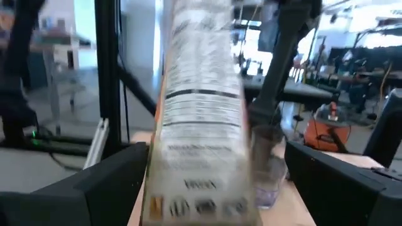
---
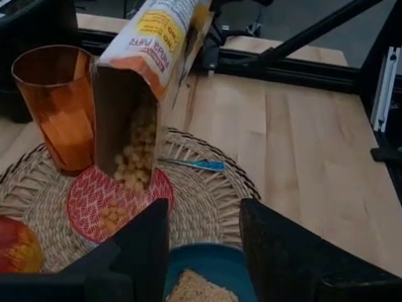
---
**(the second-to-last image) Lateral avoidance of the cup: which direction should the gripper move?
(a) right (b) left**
b

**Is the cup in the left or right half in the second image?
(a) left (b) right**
a

